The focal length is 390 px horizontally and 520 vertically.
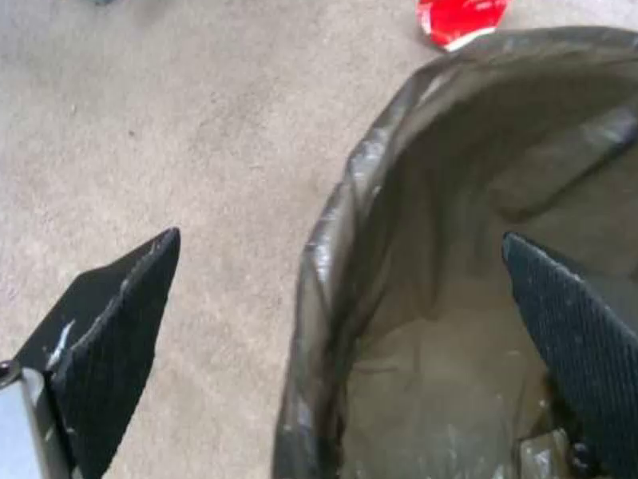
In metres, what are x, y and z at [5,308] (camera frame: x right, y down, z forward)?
(-0.285, 0.047, 0.344)

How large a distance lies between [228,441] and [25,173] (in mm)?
303

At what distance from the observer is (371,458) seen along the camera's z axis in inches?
11.98

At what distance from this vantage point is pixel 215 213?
406 millimetres

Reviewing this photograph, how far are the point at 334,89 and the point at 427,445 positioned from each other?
0.314 metres

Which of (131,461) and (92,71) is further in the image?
(92,71)

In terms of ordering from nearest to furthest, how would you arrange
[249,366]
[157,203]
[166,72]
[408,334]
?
[408,334] < [249,366] < [157,203] < [166,72]

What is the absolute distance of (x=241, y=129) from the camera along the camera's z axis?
447 millimetres

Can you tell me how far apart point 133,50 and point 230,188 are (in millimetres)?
196

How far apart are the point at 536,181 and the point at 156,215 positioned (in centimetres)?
33.9

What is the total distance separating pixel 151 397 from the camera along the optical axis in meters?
0.330

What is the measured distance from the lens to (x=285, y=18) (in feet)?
1.689

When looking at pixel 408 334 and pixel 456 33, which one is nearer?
pixel 408 334

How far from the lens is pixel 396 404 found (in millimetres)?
313

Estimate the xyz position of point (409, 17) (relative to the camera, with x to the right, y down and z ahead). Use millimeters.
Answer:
(120, -222, 532)

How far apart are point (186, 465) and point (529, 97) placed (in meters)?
0.302

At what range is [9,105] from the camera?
427 millimetres

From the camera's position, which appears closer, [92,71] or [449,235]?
[449,235]

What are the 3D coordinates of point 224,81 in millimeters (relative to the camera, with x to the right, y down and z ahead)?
(-112, -142, 469)

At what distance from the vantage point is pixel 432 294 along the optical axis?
0.905ft

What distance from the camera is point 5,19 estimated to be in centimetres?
47.2

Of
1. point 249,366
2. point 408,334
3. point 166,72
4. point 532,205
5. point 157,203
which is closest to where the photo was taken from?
point 532,205

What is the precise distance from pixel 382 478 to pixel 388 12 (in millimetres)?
433
